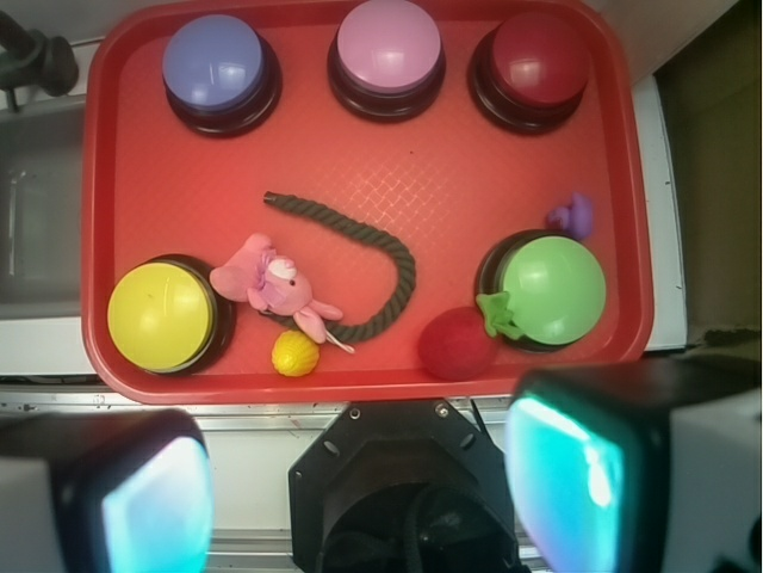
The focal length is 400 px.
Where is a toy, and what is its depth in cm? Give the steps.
Location: (295, 355)
Edge pixels: (272, 353), (318, 353)
Span in pixels = 318 - 272 = 46 px
True span ≈ 3.1 cm
Distance from the camera = focal length · true span / span in pixels = 400 · 3.1 / 46 = 27.0 cm
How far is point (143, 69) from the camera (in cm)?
29.0
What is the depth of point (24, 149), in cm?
31.4
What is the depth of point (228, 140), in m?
0.289
